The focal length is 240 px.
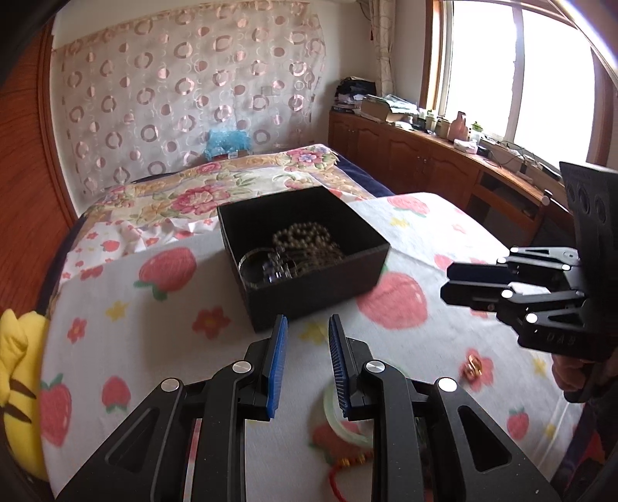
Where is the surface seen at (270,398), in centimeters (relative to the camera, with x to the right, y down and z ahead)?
(-1.2, 4.4, 6.8)

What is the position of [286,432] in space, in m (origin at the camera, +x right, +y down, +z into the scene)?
(-0.016, 0.116, 0.132)

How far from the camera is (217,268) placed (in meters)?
0.245

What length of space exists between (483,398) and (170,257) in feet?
1.190

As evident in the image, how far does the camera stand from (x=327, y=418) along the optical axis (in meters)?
0.141

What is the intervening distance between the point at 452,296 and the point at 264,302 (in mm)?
133

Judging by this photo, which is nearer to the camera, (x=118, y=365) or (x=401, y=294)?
(x=118, y=365)

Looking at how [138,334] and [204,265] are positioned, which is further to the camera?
[204,265]

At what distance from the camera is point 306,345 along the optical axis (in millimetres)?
186

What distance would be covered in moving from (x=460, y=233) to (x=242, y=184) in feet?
3.146

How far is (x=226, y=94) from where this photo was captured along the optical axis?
147.4cm

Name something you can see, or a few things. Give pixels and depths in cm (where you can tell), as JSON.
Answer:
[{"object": "red cord", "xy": [333, 480]}, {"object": "bead necklace", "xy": [305, 239]}, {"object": "yellow plush toy", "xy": [15, 386]}, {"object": "black box", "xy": [309, 266]}, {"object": "jewelled hair comb", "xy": [275, 266], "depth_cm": 22.9}, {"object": "pale green bangle", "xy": [340, 416]}]

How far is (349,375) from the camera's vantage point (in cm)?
7.5

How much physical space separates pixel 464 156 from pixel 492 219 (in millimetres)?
444

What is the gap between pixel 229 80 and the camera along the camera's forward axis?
1.401 meters

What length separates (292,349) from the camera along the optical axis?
0.182m

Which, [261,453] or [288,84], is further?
[288,84]

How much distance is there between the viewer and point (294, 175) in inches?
44.60
